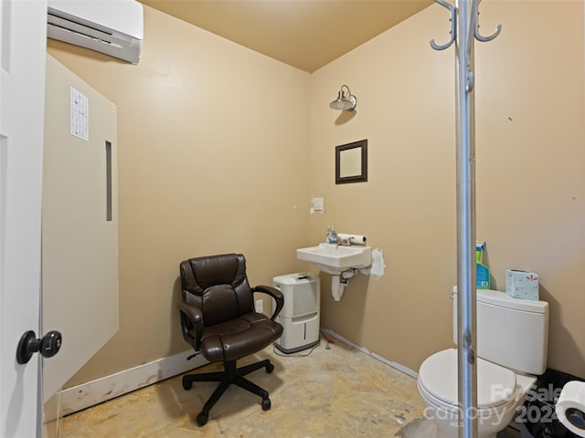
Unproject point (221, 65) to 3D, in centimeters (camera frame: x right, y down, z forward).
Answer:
(-59, -128, 232)

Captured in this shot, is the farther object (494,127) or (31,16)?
(494,127)

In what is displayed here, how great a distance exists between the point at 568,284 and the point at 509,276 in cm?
24

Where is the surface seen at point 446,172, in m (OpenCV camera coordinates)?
(1.02, -0.31, 1.85)

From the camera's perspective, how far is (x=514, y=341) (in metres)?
1.41

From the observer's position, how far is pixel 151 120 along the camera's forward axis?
2.00m

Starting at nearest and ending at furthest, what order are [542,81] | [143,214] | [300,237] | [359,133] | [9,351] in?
1. [9,351]
2. [542,81]
3. [143,214]
4. [359,133]
5. [300,237]

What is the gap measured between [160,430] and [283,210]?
1.83 m

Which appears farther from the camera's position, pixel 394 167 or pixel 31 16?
pixel 394 167

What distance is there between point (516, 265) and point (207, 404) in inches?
77.1

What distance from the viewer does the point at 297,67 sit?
2.76 meters

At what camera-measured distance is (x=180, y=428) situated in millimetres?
1596

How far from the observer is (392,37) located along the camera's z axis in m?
2.15

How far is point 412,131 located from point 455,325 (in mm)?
1328

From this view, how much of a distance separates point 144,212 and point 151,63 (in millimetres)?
1058

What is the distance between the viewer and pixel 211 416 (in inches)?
66.2

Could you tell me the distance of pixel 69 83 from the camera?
3.81 feet

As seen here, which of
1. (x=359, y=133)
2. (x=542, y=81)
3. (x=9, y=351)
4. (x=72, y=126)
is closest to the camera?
(x=9, y=351)

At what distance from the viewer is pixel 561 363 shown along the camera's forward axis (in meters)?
1.42

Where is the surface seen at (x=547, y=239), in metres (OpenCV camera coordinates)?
(1.33, 0.11, 1.46)

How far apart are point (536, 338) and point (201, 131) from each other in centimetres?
246

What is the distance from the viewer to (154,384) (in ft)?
6.57

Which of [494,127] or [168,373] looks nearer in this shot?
[494,127]
